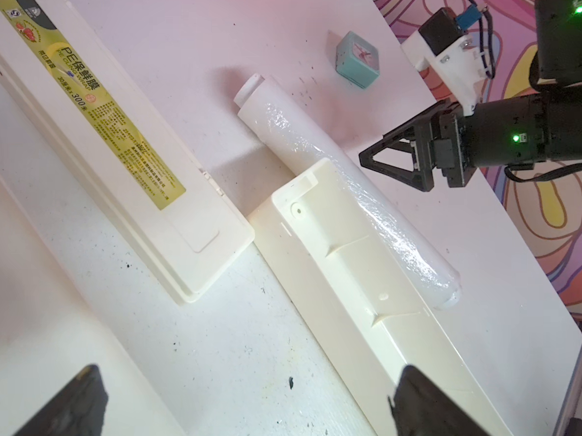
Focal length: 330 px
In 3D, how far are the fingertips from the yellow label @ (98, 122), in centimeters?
Distance is 25 centimeters.
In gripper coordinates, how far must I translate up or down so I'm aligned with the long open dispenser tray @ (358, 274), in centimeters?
The gripper should go 14 centimeters down.
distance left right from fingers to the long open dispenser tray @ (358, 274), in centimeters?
From here, 12 centimeters right.
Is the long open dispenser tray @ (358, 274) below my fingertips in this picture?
No.
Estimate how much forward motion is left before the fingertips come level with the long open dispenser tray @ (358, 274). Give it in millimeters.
About 220 millimeters, forward only.
